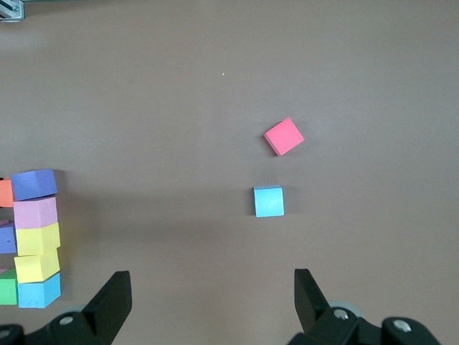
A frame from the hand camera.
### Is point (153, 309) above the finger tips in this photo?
No.

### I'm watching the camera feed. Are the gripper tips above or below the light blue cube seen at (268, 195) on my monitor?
Below.

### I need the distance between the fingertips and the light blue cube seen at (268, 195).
44 cm.

